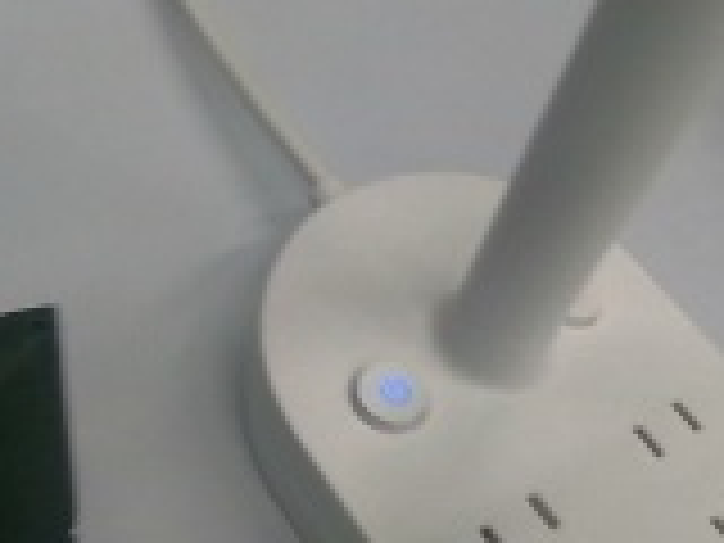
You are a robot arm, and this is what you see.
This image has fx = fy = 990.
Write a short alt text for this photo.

A white device with slotted outlets, a glowing button and a slanted post sits on a pale surface.

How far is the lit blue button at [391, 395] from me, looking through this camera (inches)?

7.8

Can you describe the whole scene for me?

A blurry close-up shows a white device with a rounded end on a pale grey surface, with a thick post rising from its top and a cord running off toward the upper left. A round button on it glows blue, and pairs of narrow slots are visible at the lower right. The edge of something very dark green shows at the left.

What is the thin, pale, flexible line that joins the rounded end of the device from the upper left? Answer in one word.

Cord

